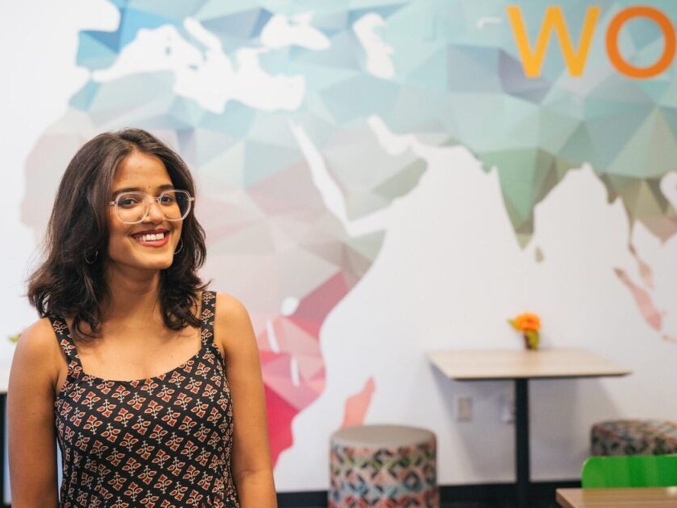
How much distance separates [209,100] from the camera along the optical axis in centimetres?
358

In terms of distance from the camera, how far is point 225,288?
3614 millimetres

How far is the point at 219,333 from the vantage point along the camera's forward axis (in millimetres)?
1615

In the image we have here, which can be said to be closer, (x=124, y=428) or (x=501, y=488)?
(x=124, y=428)

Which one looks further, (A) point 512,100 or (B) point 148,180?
(A) point 512,100

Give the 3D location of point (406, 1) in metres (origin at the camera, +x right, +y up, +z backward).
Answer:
(0.33, 1.22, -3.61)

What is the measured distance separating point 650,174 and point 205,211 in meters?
2.18

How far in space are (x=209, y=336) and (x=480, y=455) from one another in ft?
8.02

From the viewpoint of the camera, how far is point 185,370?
1526mm

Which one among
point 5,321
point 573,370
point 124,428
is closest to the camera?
point 124,428

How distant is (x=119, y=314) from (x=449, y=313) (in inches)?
90.6

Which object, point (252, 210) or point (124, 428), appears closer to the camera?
point (124, 428)

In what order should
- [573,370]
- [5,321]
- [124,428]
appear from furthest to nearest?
[5,321], [573,370], [124,428]

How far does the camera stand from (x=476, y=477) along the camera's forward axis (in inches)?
145

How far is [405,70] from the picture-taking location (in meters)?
3.61

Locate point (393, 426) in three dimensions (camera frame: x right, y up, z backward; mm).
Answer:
(242, -750, -3257)

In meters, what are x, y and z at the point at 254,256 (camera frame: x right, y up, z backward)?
(-0.40, -0.01, -3.60)

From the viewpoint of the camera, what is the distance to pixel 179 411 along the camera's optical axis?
1467 millimetres

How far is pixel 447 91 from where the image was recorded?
142 inches

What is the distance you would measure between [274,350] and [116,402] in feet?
7.14

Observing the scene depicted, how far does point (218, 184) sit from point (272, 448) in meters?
1.29

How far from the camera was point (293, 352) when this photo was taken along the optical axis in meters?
3.62

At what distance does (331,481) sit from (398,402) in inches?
26.1
